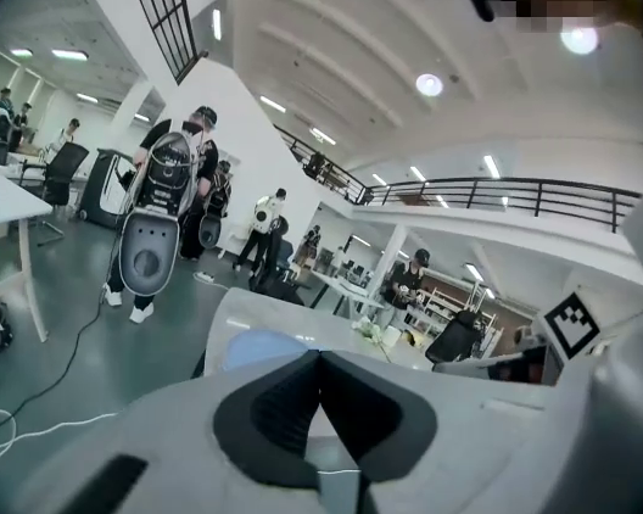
How far does the camera sit from the plates seen at (263, 347)? I need it in cm. Number only.

46

Need depth of pixel (166, 272) from the camera. I need it in cm. Number only.

84

So which is further, pixel (370, 129) or the table seen at (283, 318)?

pixel (370, 129)

